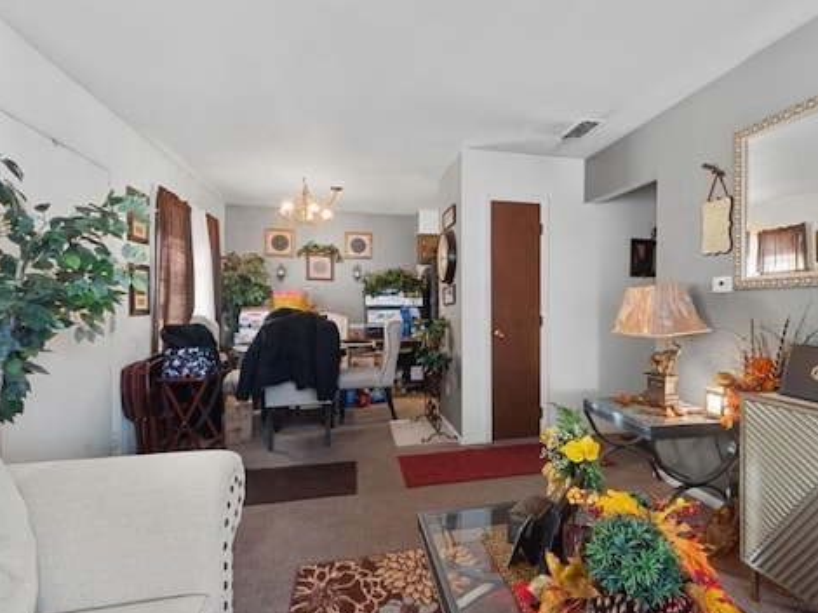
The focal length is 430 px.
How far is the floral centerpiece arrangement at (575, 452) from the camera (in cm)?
120.8
